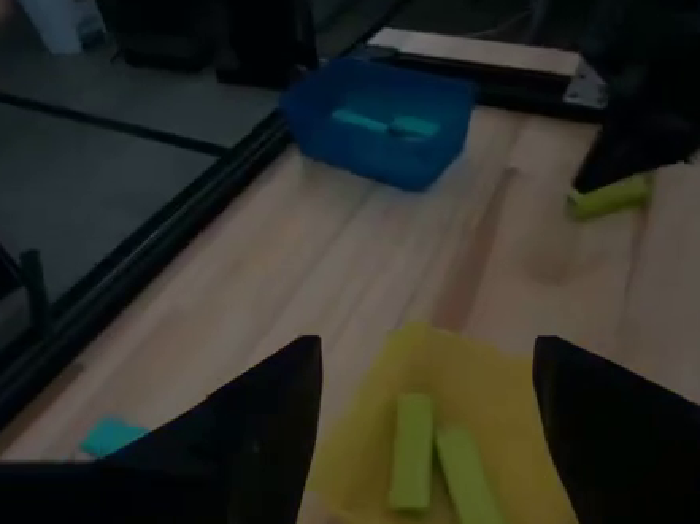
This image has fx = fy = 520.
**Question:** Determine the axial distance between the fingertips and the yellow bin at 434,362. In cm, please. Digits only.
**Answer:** 20.6

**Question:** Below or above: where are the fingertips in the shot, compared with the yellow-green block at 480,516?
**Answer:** above

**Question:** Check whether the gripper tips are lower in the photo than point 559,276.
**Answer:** yes

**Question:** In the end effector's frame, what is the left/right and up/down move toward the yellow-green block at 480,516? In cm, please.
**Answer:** right 4.6, down 17.9

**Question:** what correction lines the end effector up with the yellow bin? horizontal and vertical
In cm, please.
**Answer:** right 2.3, down 11.8

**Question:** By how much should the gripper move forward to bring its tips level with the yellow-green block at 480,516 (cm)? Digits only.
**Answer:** 13.5

